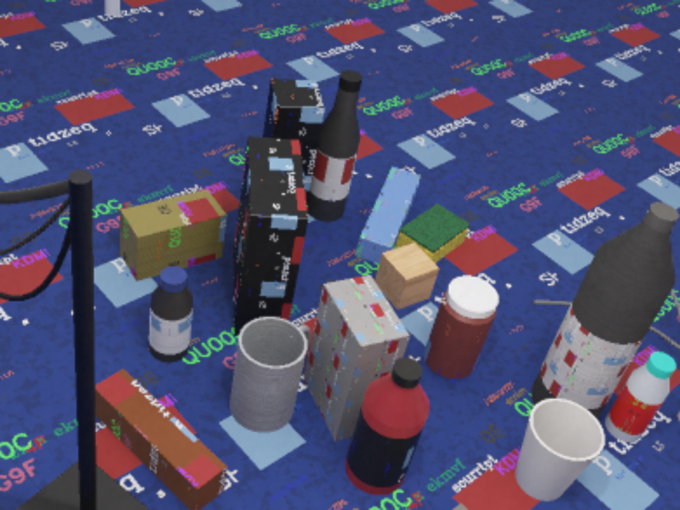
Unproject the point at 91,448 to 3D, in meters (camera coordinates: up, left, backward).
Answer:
(-0.174, 0.224, -0.802)

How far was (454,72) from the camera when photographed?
68.09 inches

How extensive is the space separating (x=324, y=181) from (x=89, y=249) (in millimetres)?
658

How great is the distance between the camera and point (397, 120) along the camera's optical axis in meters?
1.564

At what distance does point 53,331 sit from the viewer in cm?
107.8

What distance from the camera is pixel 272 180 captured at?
41.26 inches

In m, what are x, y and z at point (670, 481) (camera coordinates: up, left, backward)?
(-0.267, -0.391, -1.072)

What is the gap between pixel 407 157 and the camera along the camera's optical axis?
1.485 metres

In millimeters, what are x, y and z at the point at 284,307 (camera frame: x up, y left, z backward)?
(-64, 68, -1097)

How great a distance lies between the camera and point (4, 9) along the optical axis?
1.624 m

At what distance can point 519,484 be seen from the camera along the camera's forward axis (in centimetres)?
102.9

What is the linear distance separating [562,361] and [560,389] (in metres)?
0.039

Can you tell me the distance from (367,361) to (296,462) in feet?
0.497

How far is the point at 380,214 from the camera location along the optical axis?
1297 mm

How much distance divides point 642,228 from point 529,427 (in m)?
0.244

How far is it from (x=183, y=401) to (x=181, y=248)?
22.6 cm

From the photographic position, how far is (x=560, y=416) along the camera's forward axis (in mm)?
1020
